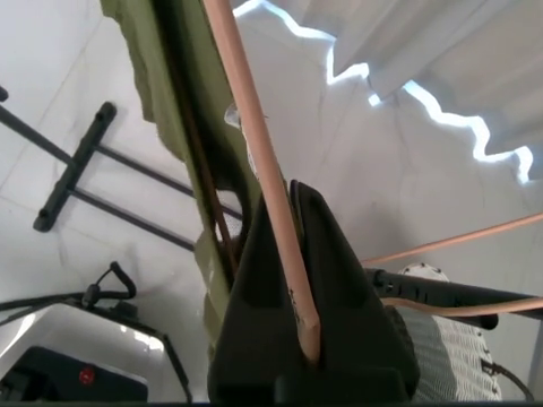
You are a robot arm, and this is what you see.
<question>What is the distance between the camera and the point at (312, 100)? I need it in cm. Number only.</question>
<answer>115.8</answer>
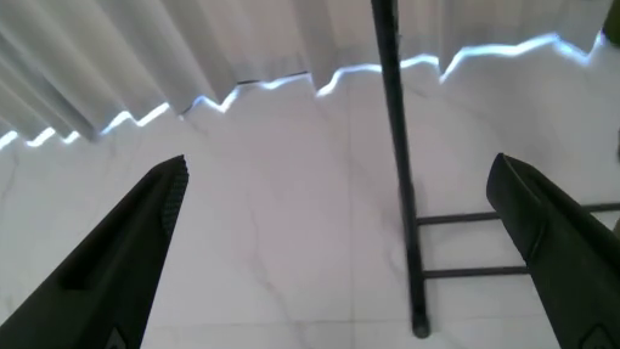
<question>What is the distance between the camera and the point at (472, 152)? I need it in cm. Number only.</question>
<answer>108.3</answer>
